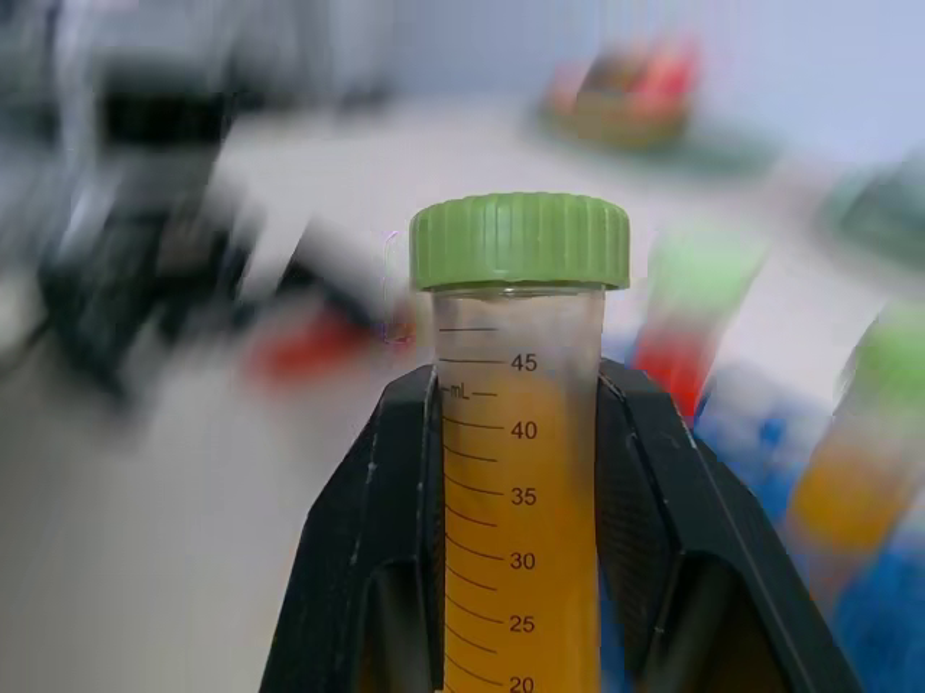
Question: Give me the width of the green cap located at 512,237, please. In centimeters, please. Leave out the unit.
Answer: 1.2

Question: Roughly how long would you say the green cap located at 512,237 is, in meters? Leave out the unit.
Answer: 0.033

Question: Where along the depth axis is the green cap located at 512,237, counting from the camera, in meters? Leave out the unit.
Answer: 0.078

